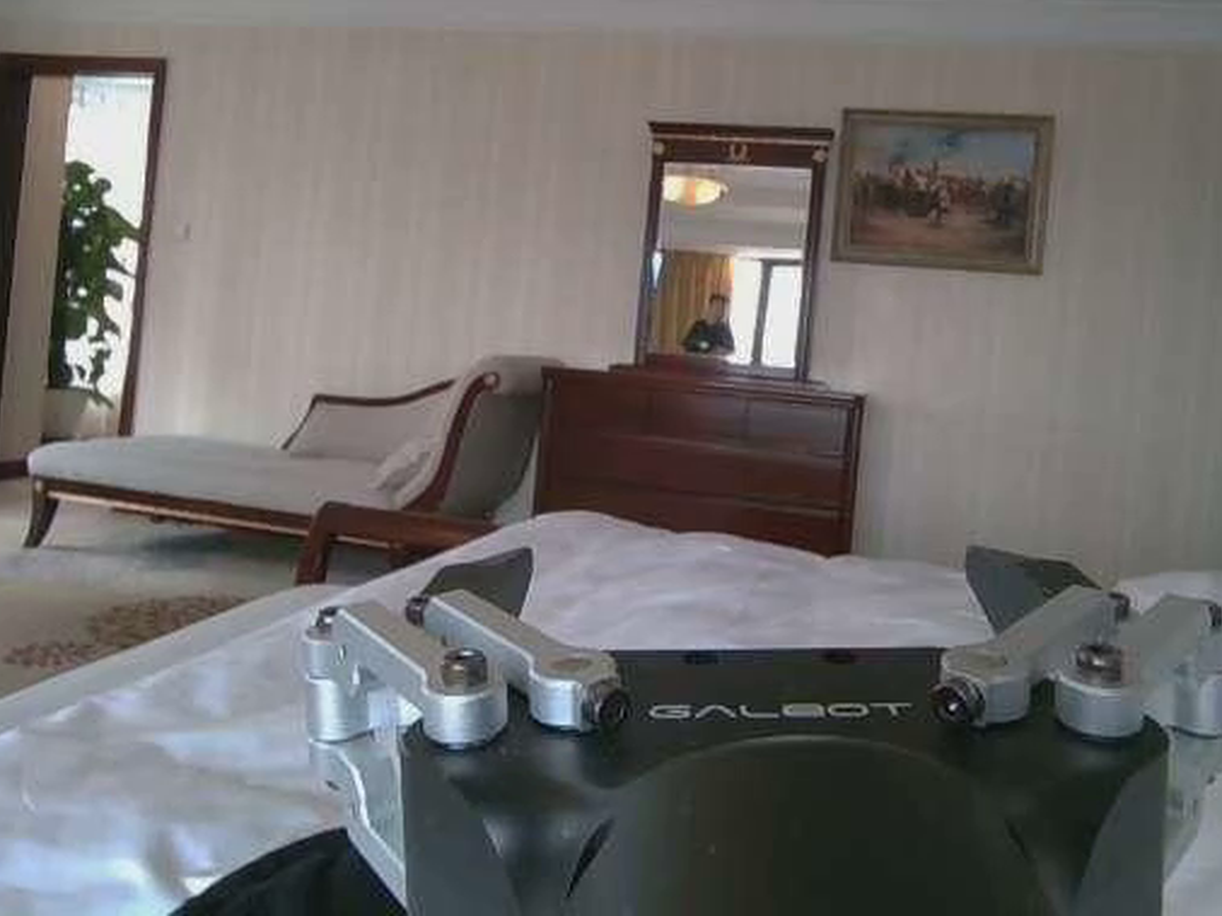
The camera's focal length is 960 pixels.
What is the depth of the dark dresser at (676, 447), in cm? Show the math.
Actual size ≈ 110.9 cm
Edge pixels: (543, 428), (856, 475)
Apparent size = √((856 − 543)² + (475 − 428)²) = 317 px
Distance from the camera = focal length × actual size ÷ apparent size = 960 × 110.9 ÷ 317 = 335.8 cm
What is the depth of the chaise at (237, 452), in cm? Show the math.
Actual size ≈ 182.1 cm
Edge pixels: (26, 462), (533, 440)
Apparent size = √((533 − 26)² + (462 − 440)²) = 507 px
Distance from the camera = focal length × actual size ÷ apparent size = 960 × 182.1 ÷ 507 = 344.8 cm
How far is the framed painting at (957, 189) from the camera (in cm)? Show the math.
Actual size ≈ 76.1 cm
Edge pixels: (839, 183), (1044, 195)
Apparent size = √((1044 − 839)² + (195 − 183)²) = 205 px
Distance from the camera = focal length × actual size ÷ apparent size = 960 × 76.1 ÷ 205 = 356.4 cm
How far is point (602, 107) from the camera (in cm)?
386.3
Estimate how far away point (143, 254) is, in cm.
419.3
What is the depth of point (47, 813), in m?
0.610
